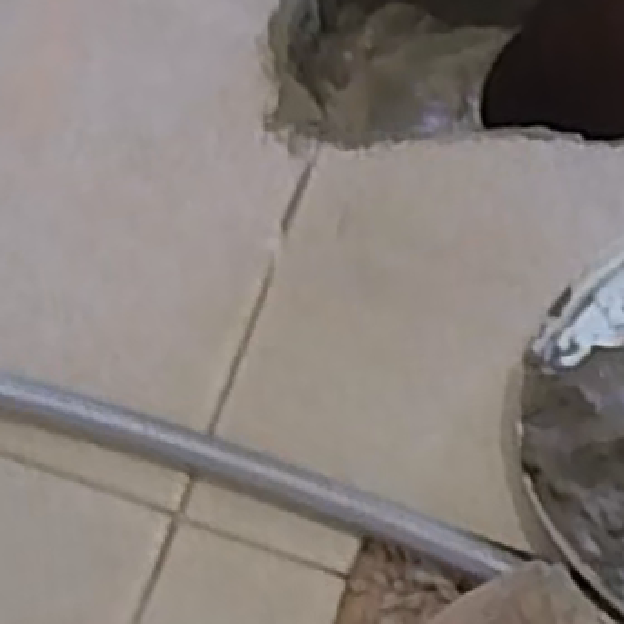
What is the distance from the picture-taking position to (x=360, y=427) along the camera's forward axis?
1.387 ft

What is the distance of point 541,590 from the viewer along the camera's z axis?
1.110 ft

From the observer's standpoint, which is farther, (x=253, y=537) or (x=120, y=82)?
(x=120, y=82)

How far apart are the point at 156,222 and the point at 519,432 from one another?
151mm

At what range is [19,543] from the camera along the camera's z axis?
40.6 centimetres

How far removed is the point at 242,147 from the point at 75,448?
12.8cm

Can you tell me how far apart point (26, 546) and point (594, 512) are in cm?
18.3

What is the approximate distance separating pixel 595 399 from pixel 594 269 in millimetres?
53

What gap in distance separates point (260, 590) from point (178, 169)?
15.8 centimetres

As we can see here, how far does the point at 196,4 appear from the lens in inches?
19.06

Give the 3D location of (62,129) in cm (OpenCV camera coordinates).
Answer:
(-9.4, -6.9, 46.6)

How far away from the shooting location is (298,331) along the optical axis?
1.427 ft

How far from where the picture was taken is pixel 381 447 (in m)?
0.420

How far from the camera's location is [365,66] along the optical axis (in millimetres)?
547

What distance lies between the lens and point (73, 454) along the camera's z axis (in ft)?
1.376

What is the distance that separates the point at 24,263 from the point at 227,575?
13.5cm

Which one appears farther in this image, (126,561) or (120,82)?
(120,82)

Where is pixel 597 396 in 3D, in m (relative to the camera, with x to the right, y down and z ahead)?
(0.093, 0.027, 0.407)

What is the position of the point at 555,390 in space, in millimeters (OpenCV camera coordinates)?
(80, 26, 412)

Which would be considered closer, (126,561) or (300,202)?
(126,561)

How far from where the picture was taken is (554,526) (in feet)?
1.274
